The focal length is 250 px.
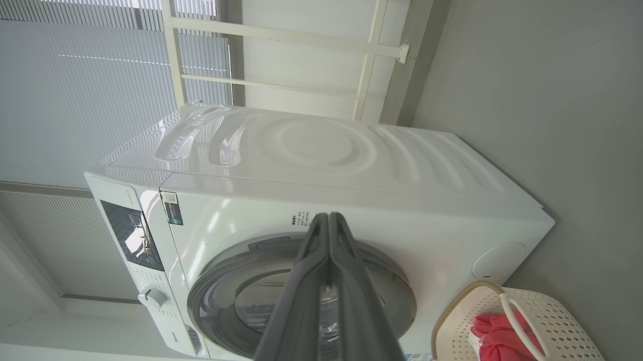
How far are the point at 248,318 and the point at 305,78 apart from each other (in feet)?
3.767

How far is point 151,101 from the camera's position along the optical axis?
1273 mm

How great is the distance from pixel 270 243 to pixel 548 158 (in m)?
0.618

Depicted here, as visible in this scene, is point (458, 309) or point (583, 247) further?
point (458, 309)

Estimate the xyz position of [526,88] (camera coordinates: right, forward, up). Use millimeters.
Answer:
(509, 587, 280)

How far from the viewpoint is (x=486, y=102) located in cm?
72.9

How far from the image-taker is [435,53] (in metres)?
1.033

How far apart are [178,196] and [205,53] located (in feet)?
3.402

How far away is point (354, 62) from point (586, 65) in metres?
0.964

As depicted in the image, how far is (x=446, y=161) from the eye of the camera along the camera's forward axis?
64.9 cm

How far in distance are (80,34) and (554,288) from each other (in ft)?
6.444

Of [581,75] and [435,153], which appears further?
[435,153]

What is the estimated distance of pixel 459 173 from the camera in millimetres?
597

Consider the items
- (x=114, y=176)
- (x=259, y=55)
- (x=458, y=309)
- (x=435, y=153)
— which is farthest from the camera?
(x=259, y=55)

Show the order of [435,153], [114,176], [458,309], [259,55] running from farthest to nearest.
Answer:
[259,55] → [435,153] → [458,309] → [114,176]

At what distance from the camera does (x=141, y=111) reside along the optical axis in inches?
51.08

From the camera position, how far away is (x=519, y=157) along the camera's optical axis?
59.5cm

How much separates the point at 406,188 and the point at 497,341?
349 mm

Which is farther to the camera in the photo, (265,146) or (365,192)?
(265,146)

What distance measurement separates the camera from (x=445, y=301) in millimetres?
539

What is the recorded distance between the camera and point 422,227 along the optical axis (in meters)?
0.436

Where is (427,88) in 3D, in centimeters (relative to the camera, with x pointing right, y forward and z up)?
(48.3, 109.8, 50.9)

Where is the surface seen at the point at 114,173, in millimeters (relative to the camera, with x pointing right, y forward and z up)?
(-354, 412, 48)
